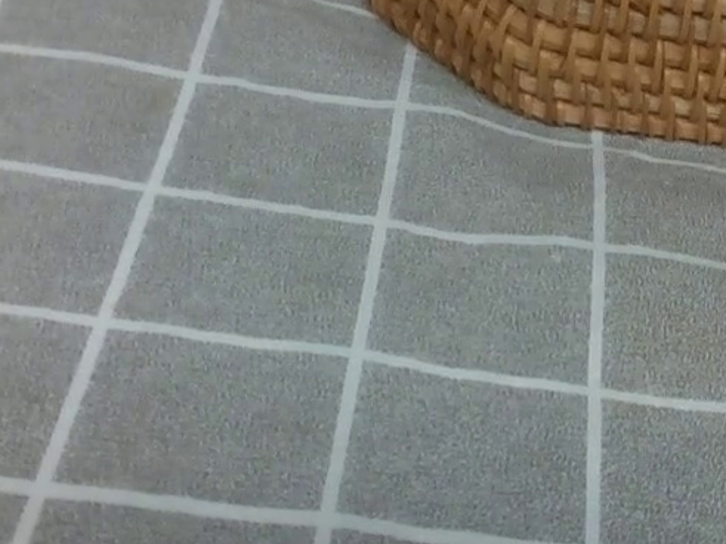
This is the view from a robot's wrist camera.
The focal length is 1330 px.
- How far are the spot at pixel (x=432, y=532) and the spot at pixel (x=280, y=43) from each other (centimeters)? No need to be exact. Don't use digits.
- Fifteen centimetres
- Nearer to camera: the spot at pixel (x=280, y=43), or the spot at pixel (x=87, y=317)?
- The spot at pixel (x=87, y=317)
- Tell which is farther away: the spot at pixel (x=500, y=495) or the spot at pixel (x=506, y=86).
- The spot at pixel (x=506, y=86)
